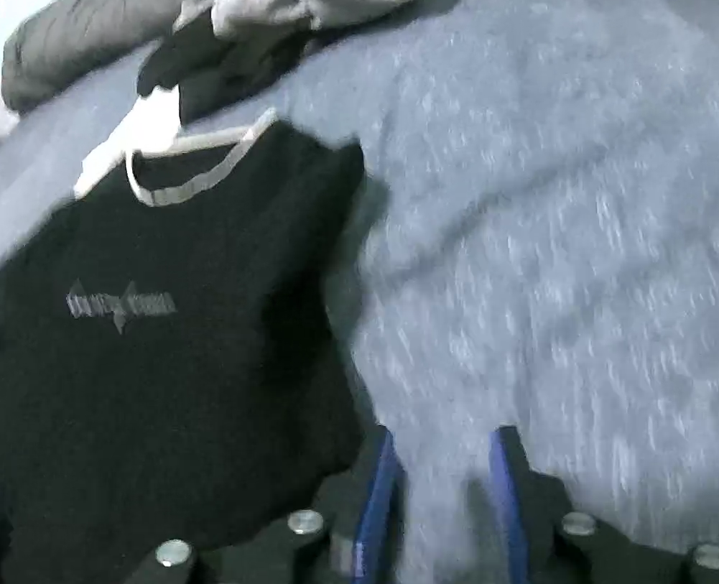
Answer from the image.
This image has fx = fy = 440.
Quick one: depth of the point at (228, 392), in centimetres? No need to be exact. Around 21 cm.
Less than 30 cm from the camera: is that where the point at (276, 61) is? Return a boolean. False
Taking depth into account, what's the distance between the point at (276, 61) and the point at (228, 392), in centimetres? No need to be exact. It's about 38 cm.
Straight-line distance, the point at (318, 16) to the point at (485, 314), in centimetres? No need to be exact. My estimate is 42 cm.
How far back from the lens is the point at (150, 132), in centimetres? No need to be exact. Its depth is about 44 cm.
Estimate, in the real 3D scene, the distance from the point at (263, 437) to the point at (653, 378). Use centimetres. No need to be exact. Straight line: 18 cm.
